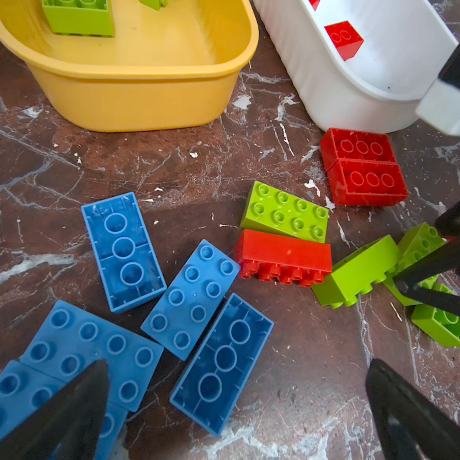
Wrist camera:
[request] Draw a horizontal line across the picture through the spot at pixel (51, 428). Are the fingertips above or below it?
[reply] above
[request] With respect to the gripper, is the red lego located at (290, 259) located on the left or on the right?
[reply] right
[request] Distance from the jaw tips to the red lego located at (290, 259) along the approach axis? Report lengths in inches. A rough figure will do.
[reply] 3
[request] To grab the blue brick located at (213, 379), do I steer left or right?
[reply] left
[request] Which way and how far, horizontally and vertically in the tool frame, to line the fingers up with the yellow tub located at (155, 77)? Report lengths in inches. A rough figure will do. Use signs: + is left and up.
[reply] [2, 4]
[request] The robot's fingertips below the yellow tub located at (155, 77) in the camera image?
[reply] yes
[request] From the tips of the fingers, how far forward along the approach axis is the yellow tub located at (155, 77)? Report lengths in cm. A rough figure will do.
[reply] 12
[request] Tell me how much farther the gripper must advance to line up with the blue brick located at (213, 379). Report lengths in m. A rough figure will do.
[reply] 0.03
